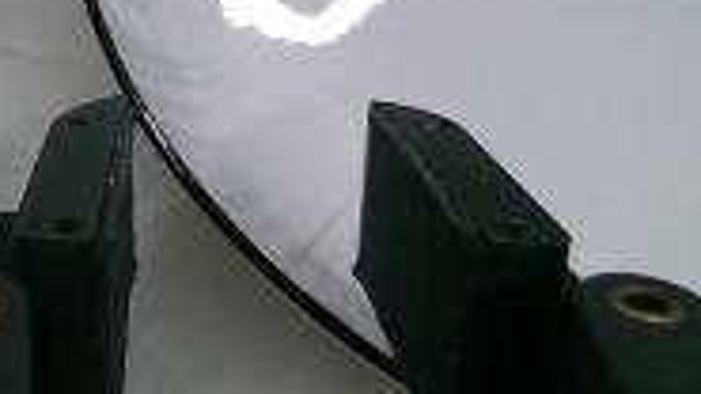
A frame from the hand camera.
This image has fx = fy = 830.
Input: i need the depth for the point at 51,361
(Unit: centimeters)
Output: Somewhere near 7.1 centimeters.
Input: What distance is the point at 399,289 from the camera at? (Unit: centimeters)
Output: I'd estimate 9.1 centimeters.
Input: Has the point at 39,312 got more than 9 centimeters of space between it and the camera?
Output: No.
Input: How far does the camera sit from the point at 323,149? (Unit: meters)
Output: About 0.138 meters from the camera.
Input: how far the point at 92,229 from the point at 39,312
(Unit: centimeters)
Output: Looks like 0.9 centimeters.
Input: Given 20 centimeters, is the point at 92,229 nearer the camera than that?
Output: Yes.
